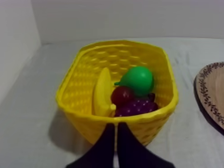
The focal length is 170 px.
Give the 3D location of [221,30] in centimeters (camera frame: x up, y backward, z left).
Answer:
(23.0, -60.6, -47.1)

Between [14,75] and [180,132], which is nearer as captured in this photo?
[180,132]

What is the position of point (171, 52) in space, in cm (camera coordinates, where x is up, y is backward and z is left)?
(10.2, -54.1, -19.4)

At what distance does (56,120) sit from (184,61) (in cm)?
39.8

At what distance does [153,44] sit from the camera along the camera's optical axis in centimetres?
60.9

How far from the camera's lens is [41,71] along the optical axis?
529 millimetres

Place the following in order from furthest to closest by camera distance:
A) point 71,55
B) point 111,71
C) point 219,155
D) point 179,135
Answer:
point 71,55 > point 111,71 > point 179,135 > point 219,155

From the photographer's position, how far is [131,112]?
29.3cm

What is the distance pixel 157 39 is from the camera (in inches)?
24.95

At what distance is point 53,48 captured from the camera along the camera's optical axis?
0.65 m

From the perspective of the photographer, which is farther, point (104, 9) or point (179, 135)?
point (104, 9)

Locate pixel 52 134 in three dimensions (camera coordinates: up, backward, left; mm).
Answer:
(-104, -334, 124)

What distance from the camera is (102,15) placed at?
61.5 cm

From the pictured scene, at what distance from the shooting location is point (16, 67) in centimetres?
51.4

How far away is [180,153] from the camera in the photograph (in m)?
0.27

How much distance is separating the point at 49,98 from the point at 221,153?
0.41 meters

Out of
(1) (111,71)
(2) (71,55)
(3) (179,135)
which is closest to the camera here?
(3) (179,135)

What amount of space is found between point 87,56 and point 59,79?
150 mm

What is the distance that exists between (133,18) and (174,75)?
293mm

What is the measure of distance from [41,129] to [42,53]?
376 mm

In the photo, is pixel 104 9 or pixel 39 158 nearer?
pixel 39 158

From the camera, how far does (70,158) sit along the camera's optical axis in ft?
0.94

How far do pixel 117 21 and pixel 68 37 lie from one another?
0.684 feet
